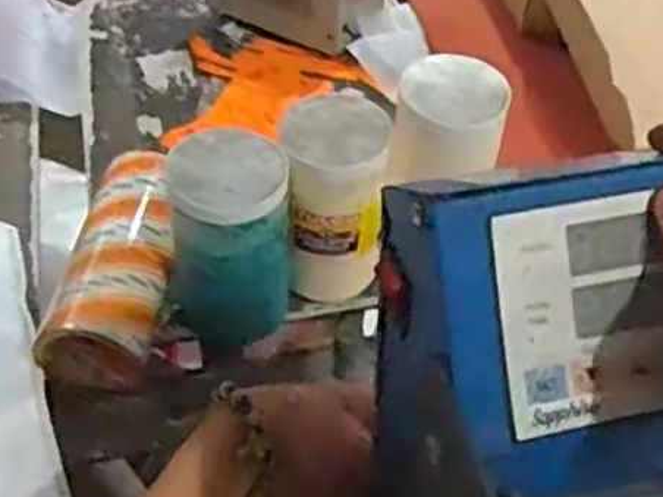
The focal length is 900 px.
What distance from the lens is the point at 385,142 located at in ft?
2.373

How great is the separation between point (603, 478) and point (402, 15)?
33.20 inches

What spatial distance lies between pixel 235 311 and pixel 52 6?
0.584 meters

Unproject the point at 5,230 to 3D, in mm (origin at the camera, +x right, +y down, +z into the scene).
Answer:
(-300, -17, 834)

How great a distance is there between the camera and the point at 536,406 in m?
0.330

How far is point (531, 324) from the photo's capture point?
32.7 cm

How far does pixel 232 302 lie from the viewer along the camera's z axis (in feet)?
2.494

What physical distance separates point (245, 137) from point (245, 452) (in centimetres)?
28.4

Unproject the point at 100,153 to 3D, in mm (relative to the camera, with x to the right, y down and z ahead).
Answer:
(-240, -100, 935)

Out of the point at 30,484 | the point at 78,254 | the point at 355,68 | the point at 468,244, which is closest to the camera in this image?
the point at 468,244

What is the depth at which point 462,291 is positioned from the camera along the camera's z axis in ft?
1.058

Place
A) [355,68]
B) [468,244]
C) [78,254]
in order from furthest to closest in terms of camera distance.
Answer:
[355,68], [78,254], [468,244]

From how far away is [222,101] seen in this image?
3.155 feet

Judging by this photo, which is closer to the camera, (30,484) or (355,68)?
(30,484)

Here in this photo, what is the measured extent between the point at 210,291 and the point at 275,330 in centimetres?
8.3

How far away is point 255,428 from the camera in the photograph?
501mm

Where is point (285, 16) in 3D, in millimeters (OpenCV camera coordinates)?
(-52, -261, 1003)

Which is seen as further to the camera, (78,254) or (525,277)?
(78,254)

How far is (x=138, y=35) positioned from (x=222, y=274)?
0.461 meters

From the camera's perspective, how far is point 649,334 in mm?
333

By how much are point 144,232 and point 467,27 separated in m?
0.583

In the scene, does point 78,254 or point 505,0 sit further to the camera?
point 505,0

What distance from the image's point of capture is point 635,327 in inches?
13.10
